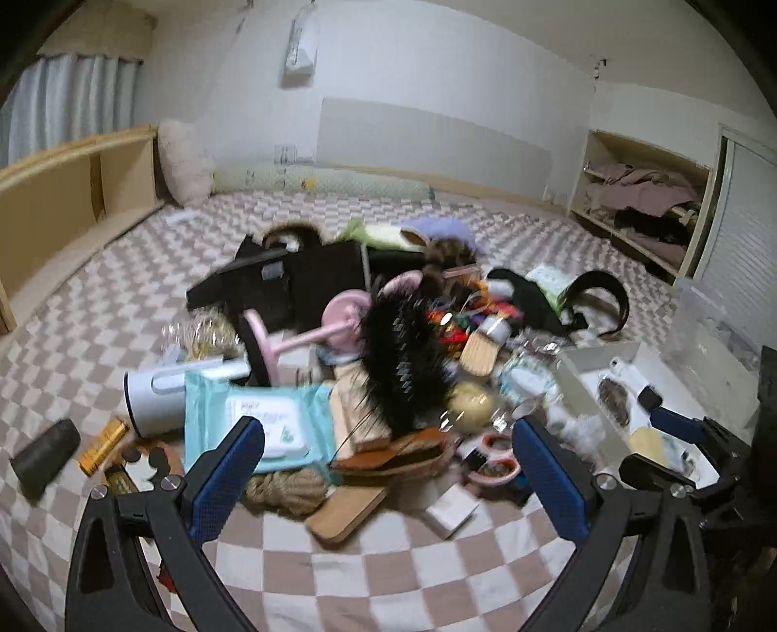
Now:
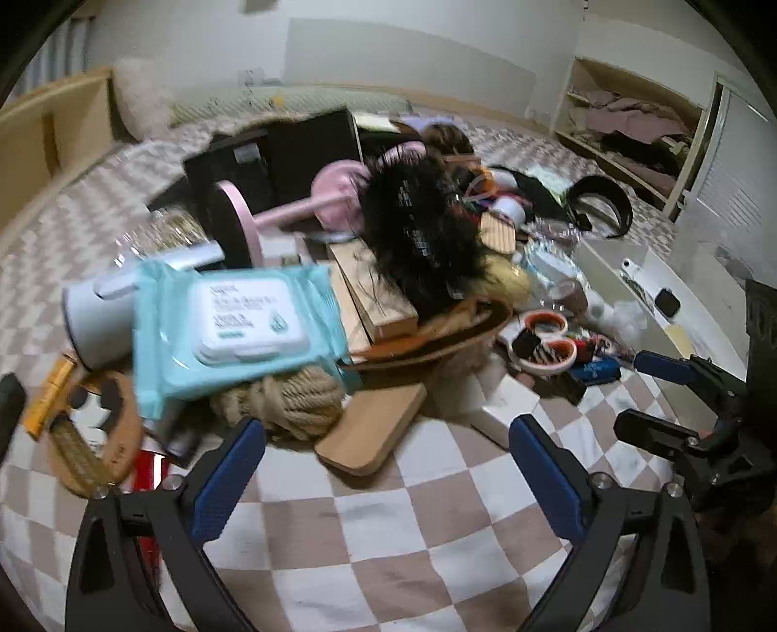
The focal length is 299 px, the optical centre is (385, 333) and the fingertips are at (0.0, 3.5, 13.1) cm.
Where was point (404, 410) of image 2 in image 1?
[367, 505]
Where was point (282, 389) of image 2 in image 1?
[286, 481]
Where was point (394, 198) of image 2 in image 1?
[388, 331]
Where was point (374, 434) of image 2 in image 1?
[345, 517]
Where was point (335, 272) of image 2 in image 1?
[334, 394]
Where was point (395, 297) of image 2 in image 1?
[375, 419]
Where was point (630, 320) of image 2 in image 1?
[589, 433]
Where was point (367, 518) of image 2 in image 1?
[331, 570]
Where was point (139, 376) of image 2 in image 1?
[186, 458]
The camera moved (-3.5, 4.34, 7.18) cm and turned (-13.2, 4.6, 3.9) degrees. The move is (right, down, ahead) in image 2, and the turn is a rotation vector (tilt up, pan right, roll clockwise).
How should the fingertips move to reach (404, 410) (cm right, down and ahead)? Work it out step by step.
Same point in image 1: (367, 505)
Lens distortion: large, but it mostly cancels out here
Without the rotation = (367, 505) rotated by (13.2, -4.6, -3.9) degrees = (354, 425)
Disparity in x = 354 - 404 = -50 px
Pixels from centre = 354 - 385 = -31 px
Depth = (focal length * move right - pixels from centre * move ahead) / disparity = (299 * (-3.5) - (-31) * 7.18) / (-50) = (-1046.5 - (-222.58)) / (-50) = -823.92 / (-50) = 16.5 cm
Right of the camera: about 1.1 cm
Down from the camera: about 4.4 cm
From the fingertips = (right, down, depth) - fingertips = (1.1, 4.4, 16.5) - (0.0, 3.5, 13.1) = (1.1, 0.9, 3.4) cm
Would the fingertips close on that exact spot? no
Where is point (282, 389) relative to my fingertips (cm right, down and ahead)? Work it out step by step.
Same point in image 1: (286, 481)
Lens distortion: too large to triangulate
Estimated depth: about 14.8 cm
Right of the camera: about -5.4 cm
Down from the camera: about 2.9 cm
From the fingertips = (right, down, depth) - fingertips = (-5.4, 2.9, 14.8) - (0.0, 3.5, 13.1) = (-5.4, -0.6, 1.7) cm
Would the fingertips close on that exact spot? no
